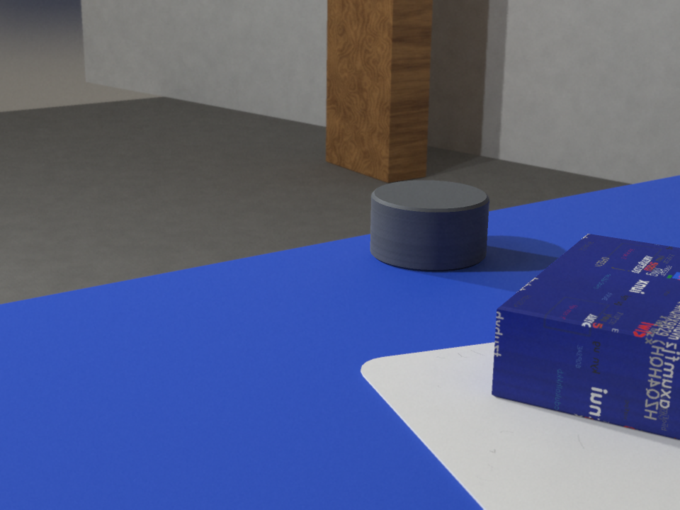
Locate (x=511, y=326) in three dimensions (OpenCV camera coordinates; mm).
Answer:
(47, 20, 297)

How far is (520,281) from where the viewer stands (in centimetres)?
40.3

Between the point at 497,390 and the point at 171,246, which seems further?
the point at 171,246

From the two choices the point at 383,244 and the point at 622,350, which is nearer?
the point at 622,350

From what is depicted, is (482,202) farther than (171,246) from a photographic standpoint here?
No

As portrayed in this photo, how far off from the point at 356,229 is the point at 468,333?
2.65 metres

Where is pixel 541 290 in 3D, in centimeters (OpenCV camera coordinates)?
(5.8, 1.0, 31.1)

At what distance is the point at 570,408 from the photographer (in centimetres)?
29.5

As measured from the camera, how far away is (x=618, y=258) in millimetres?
339

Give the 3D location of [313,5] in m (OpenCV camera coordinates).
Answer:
(-0.105, -0.985, 4.287)

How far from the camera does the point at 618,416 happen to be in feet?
0.95

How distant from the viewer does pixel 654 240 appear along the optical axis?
0.45m

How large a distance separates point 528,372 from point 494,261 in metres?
0.13

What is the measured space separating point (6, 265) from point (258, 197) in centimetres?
88.9

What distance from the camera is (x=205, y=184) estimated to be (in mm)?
3466

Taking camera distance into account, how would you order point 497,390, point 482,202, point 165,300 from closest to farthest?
point 497,390 < point 165,300 < point 482,202

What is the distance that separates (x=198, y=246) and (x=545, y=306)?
2582 mm

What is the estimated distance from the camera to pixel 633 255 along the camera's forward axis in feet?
1.12

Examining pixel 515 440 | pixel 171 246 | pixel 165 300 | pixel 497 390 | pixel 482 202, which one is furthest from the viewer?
pixel 171 246

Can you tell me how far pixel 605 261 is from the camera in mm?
336

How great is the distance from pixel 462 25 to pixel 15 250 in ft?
6.01

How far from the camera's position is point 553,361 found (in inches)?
11.56

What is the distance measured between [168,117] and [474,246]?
4.23m
